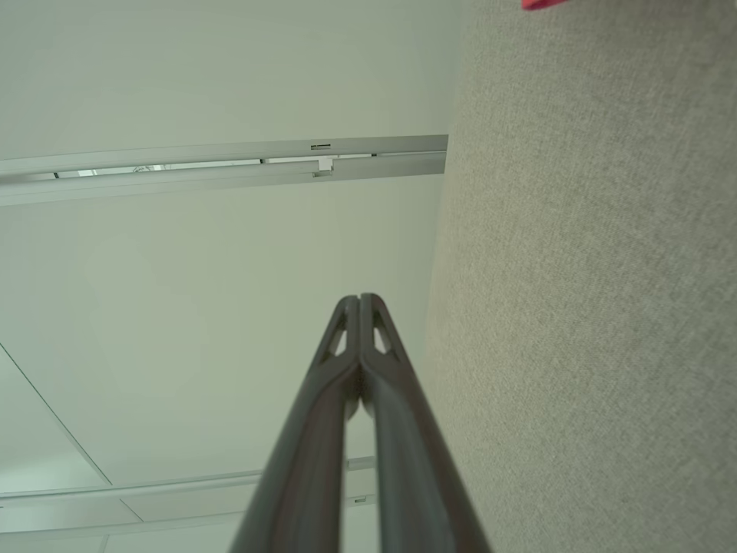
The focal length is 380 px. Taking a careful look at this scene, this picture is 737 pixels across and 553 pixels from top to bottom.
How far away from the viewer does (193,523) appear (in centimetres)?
126.8

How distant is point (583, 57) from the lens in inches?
7.12

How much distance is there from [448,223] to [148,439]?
105.6 cm

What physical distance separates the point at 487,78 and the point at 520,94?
0.193ft

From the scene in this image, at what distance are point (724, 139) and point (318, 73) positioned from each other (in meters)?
0.589

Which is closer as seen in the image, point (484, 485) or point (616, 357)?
point (616, 357)

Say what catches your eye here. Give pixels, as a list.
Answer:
- garment (547, 3)

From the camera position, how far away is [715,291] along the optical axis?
5.07 inches

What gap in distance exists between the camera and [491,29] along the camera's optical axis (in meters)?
0.277

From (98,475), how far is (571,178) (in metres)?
1.407

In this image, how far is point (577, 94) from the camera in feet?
0.610

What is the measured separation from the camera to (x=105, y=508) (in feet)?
3.846

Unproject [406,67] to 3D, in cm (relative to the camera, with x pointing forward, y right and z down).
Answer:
(61.5, 6.2, -34.0)

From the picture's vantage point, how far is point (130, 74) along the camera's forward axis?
553 mm

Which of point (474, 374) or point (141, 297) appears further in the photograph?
point (141, 297)

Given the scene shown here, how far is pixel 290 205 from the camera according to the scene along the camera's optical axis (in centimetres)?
70.6

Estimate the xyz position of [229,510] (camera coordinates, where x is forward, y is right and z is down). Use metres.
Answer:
(1.273, -0.476, 0.807)

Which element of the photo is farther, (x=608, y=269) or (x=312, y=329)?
(x=312, y=329)
